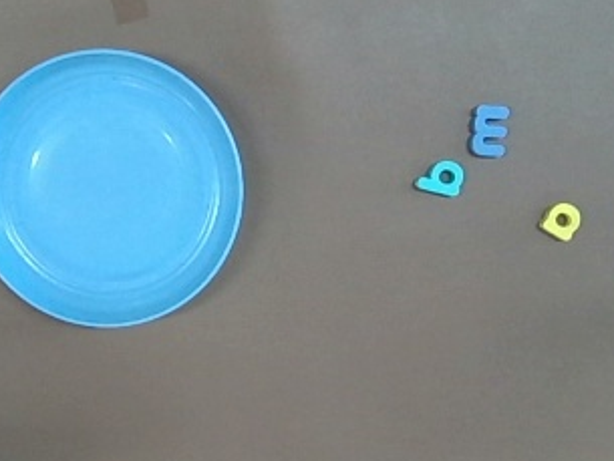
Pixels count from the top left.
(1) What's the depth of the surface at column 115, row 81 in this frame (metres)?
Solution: Approximately 0.550 m.
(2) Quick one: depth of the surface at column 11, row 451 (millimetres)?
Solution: About 578 mm from the camera.
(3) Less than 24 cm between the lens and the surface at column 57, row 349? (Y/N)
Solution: N.
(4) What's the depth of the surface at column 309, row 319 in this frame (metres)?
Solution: It's about 0.597 m away.
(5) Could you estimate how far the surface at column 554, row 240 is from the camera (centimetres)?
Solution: Its depth is about 61.6 cm.
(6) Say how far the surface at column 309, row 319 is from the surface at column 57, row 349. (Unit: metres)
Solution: It's about 0.193 m.
